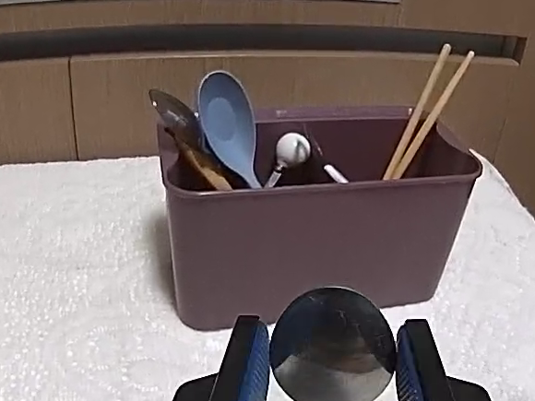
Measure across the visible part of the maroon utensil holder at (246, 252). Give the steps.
Actual span ≈ 17.8 cm
Opposite edges: (168, 229), (471, 189)
Apparent span = √((471 - 168)² + (229 - 189)²) = 306 px
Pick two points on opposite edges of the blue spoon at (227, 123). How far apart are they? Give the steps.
Actual span ≈ 6.5 cm
Opposite edges: (216, 71), (239, 175)
Apparent span = √((239 - 216)² + (175 - 71)²) = 107 px
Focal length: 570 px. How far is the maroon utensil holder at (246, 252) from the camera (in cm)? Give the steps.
Distance = focal length · actual span / apparent span = 570 · 17.8 / 306 = 33.2 cm
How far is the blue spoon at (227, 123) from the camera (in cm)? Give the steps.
Distance = focal length · actual span / apparent span = 570 · 6.5 / 107 = 34.6 cm
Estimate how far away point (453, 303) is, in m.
0.390
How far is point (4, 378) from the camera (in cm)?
27.8
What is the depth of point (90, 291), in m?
0.349
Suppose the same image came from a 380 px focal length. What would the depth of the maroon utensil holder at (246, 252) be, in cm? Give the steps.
Distance = focal length · actual span / apparent span = 380 · 17.8 / 306 = 22.1 cm
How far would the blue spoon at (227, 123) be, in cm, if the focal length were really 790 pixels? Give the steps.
Distance = focal length · actual span / apparent span = 790 · 6.5 / 107 = 48.0 cm
